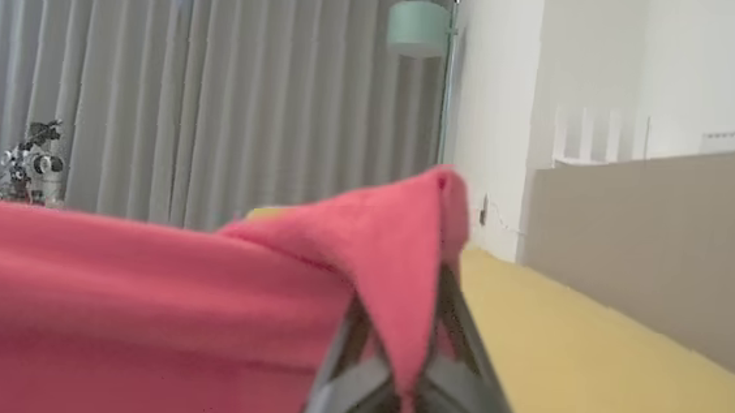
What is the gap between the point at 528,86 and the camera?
5.633ft

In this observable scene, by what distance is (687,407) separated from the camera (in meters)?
0.409

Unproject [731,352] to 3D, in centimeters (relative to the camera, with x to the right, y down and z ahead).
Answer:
(40.4, 16.2, 68.5)

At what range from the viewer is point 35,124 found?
323.8 centimetres

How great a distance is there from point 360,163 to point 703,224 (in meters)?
2.849

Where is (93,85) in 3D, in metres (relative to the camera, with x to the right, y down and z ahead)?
(-1.479, -0.652, 3.571)

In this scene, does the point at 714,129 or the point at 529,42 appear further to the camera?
the point at 529,42

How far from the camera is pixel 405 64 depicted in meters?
3.591

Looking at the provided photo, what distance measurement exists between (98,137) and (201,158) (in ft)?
1.837

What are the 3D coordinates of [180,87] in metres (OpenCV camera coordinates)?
(-1.013, -0.642, 3.575)

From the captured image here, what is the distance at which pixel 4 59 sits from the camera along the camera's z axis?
3.570m

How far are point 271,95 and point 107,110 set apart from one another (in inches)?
34.86

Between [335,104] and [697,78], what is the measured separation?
2.418 metres

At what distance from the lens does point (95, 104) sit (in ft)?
11.710

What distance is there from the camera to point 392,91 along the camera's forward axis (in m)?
3.586

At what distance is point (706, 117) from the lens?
4.208 ft

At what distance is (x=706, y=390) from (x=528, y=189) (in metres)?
1.227

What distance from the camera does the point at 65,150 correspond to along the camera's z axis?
3.560 metres

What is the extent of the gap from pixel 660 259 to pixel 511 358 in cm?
41.8
